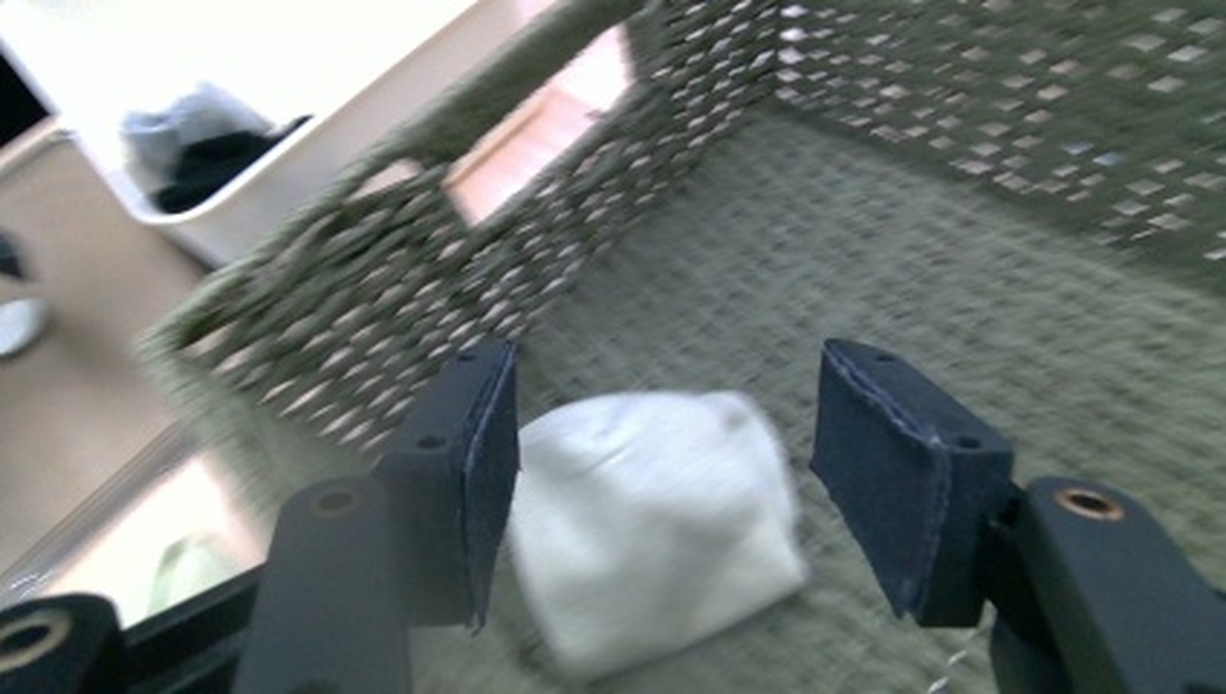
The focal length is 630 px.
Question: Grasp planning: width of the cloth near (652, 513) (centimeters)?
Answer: 9 centimeters.

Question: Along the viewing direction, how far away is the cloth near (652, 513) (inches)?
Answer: 7 inches.

